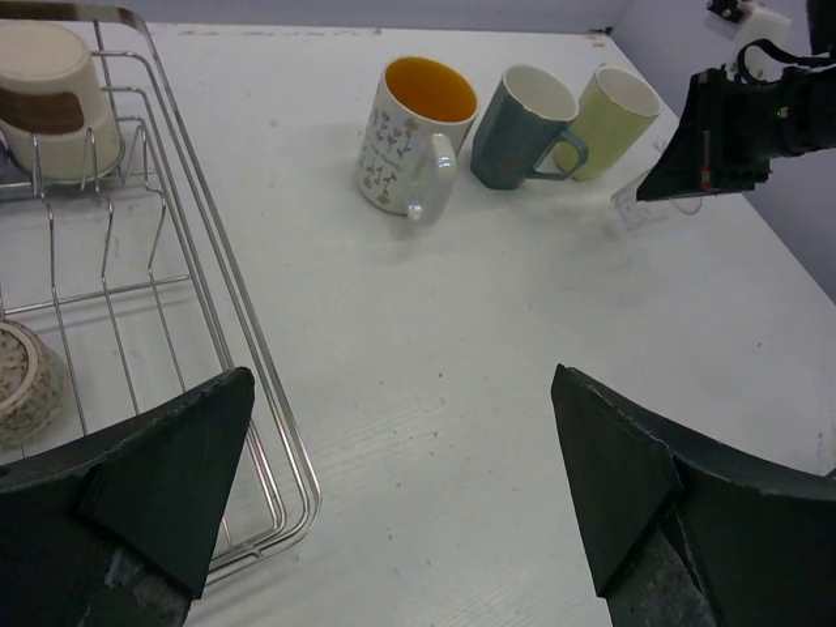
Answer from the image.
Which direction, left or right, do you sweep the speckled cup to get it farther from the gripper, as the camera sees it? left
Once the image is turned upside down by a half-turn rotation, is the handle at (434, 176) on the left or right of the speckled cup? left
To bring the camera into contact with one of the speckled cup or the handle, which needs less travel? the speckled cup
